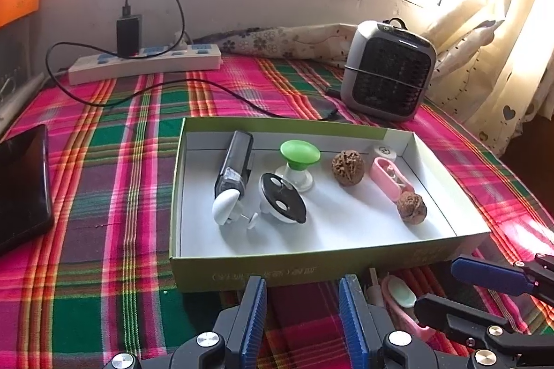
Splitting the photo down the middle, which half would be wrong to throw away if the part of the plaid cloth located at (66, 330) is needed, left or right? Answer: Left.
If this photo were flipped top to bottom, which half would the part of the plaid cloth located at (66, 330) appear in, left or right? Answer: Left.
